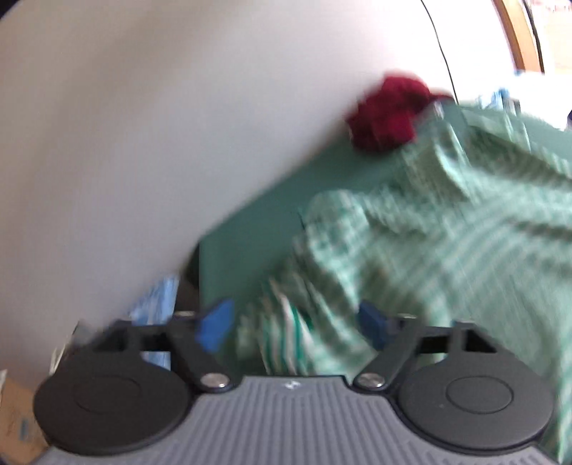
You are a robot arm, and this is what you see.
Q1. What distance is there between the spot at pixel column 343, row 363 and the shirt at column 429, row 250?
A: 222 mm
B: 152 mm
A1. B

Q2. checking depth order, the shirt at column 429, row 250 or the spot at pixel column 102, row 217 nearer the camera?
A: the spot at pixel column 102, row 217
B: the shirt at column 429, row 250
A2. B

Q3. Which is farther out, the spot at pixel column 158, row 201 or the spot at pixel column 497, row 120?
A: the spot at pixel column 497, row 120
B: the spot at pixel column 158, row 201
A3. B

